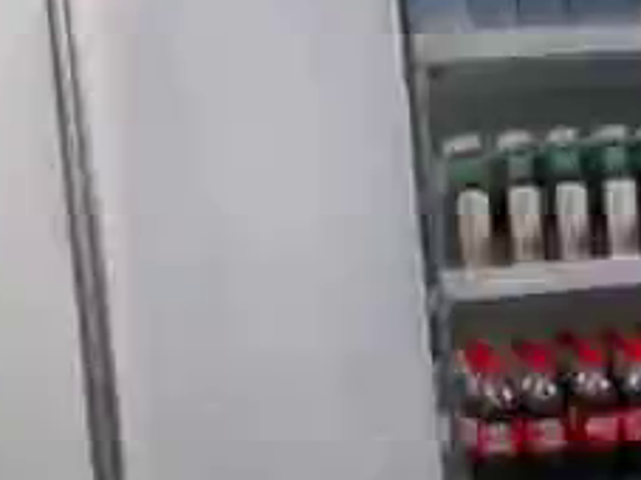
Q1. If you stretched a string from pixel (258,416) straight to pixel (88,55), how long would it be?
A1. 0.76 m

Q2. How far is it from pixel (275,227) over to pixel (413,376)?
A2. 0.40 m

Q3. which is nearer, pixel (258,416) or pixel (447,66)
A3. pixel (447,66)

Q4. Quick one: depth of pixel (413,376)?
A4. 1.82 m

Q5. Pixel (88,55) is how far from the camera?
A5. 1.98 m

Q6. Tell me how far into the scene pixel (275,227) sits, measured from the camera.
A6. 1.90 m

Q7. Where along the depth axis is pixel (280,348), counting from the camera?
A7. 1.87 m

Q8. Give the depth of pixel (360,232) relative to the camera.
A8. 1.87 m

